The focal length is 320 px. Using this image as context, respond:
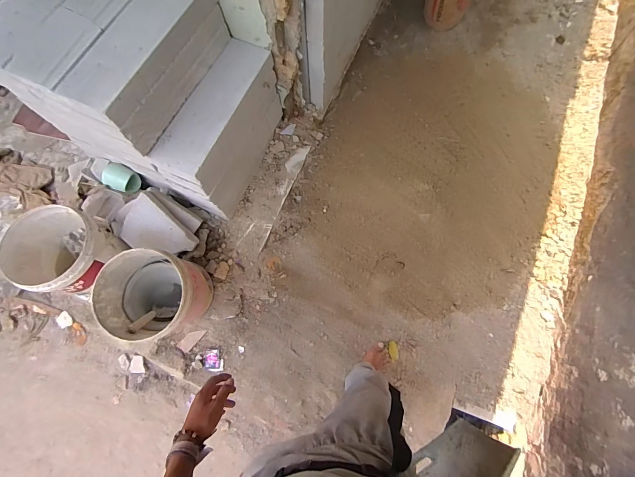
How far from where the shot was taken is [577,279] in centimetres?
137.3

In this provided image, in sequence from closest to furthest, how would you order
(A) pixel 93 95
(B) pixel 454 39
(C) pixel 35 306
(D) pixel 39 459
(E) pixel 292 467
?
(E) pixel 292 467, (A) pixel 93 95, (D) pixel 39 459, (C) pixel 35 306, (B) pixel 454 39

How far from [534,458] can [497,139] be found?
133.4cm

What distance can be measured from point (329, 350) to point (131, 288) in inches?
32.80

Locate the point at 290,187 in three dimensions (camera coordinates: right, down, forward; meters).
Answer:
(-0.131, -0.250, 1.562)

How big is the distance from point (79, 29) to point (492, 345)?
193.2 cm

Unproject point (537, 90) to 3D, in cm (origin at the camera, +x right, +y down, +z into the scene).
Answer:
(117.3, -78.8, 169.0)

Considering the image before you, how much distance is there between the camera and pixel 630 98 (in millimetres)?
1430

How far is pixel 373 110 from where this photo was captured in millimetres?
1593

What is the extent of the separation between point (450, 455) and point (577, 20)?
7.518 feet

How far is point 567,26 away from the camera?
69.55 inches

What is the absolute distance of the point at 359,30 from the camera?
5.718 feet

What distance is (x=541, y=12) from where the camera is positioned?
181.2 cm

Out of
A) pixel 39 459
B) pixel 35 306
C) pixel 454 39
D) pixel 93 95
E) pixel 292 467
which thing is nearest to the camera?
pixel 292 467

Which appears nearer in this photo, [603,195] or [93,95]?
[93,95]

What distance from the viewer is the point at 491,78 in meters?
1.679

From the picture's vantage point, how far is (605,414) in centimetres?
102.9

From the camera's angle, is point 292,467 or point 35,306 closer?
point 292,467

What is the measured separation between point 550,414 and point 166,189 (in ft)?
6.115

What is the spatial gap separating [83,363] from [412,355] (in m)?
1.415

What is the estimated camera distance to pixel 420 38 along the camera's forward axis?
5.930 feet

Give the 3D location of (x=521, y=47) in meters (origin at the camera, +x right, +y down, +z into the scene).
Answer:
(1.135, -1.061, 1.768)

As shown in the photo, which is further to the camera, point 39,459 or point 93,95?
point 39,459
